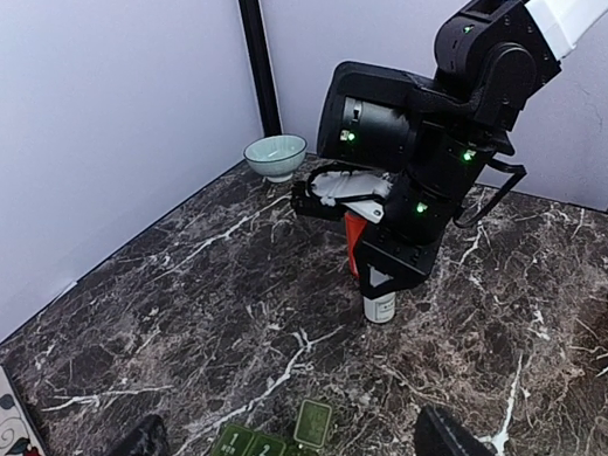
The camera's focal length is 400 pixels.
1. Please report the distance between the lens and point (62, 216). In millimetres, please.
539
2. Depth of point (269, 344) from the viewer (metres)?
0.423
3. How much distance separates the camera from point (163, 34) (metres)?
0.610
